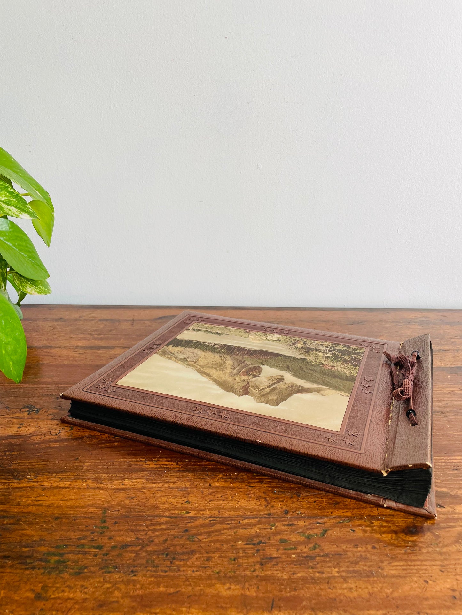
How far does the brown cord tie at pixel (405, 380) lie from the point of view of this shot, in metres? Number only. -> 0.562
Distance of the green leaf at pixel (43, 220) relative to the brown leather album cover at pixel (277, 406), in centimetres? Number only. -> 28.8
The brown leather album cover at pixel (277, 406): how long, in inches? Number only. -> 13.5
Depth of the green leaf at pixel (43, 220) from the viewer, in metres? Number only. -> 0.585
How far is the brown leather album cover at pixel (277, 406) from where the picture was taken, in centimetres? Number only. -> 55.2
